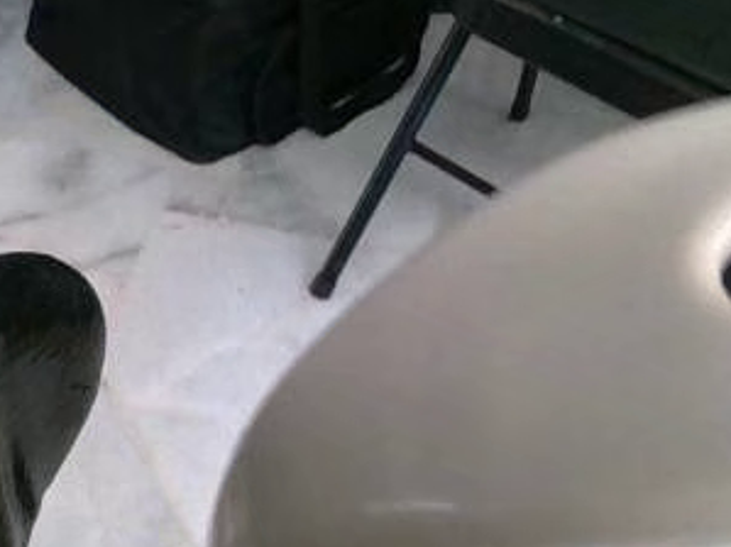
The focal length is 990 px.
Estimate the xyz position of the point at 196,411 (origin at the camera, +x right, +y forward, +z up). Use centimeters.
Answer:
(-15.4, 89.0, -12.5)

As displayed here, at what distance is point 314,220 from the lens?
1066mm

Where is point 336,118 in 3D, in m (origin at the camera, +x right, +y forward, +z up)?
(-0.036, 1.158, 0.181)

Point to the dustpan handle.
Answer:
(529,389)

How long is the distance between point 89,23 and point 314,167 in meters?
0.29

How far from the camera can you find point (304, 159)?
1.13 meters

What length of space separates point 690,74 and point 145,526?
1.803 ft

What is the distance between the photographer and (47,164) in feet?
3.44

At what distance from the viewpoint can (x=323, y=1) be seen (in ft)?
3.35

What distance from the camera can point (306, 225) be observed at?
105.9 centimetres

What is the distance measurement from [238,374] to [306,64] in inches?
13.81

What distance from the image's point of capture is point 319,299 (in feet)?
3.27

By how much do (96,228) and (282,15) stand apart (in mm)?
289

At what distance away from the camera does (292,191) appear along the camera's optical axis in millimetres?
1088

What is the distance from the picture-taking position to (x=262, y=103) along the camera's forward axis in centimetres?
105.9
